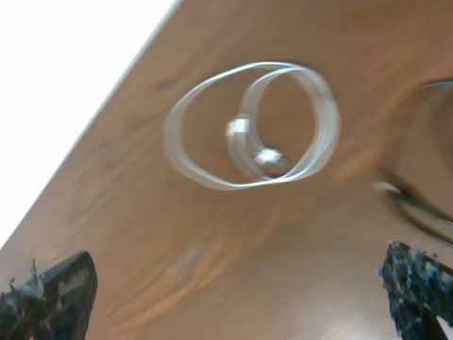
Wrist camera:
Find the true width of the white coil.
Best guess: 15.7 cm.
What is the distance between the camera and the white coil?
Estimated at 39.0 cm.
